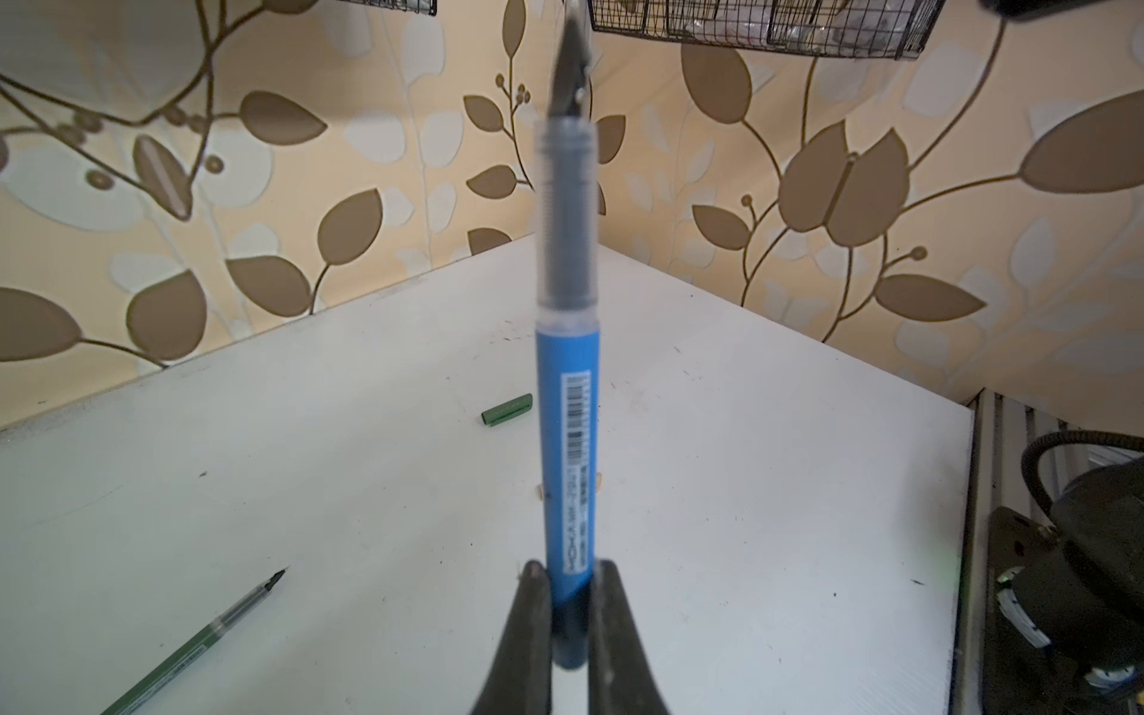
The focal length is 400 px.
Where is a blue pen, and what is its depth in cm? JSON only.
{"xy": [569, 579], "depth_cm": 8.4}
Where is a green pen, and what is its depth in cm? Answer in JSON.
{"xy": [180, 659], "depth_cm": 24.7}
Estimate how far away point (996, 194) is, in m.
0.445
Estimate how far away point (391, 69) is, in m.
0.515
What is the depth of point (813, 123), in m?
0.532
